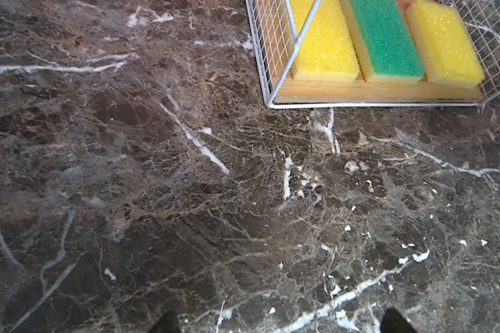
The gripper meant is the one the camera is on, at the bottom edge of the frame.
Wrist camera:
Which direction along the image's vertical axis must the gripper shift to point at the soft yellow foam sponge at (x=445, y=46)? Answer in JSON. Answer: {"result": "up"}
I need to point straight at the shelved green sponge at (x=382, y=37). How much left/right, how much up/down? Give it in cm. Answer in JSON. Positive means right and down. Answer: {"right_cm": 12.5, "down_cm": -5.6}
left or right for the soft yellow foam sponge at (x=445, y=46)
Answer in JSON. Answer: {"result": "right"}
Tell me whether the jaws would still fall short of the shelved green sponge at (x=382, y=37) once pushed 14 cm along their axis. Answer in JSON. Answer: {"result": true}
